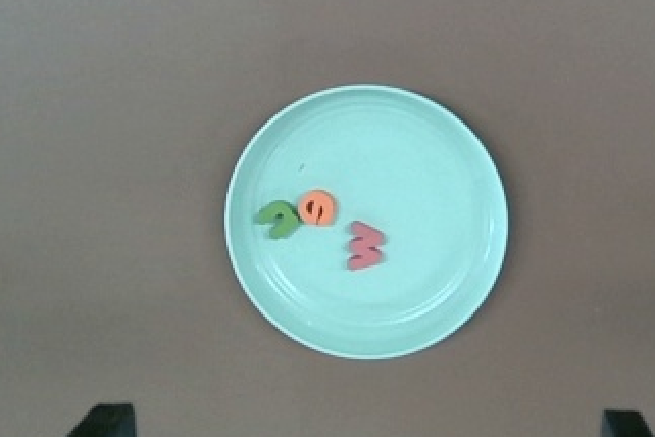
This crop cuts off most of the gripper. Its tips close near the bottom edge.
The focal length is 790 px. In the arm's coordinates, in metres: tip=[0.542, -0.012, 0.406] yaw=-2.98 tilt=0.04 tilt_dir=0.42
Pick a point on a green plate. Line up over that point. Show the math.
Green plate: pixel (423, 168)
Spot straight below the gripper: (427, 152)
Offset right in the picture ≈ -0.003 m
Offset up in the picture ≈ -0.011 m
Picture right, in the arm's axes = (cos(yaw), sin(yaw)) = (cos(-2.98), sin(-2.98)) = (-0.987, -0.161)
Picture up, in the arm's axes = (-sin(yaw), cos(yaw)) = (0.161, -0.987)
Move = offset right × picture right + offset up × picture up = -0.003 × (-0.987, -0.161) + (-0.011) × (0.161, -0.987) = (0.001, 0.011) m
New position = tip + move = (0.542, -0.012) + (0.001, 0.011) = (0.543, -0.001) m
Length of the move = √(0.001² + 0.011²) = 0.011 m
Lined up already (within 0.02 m)? 0.011 < 0.02, so yes
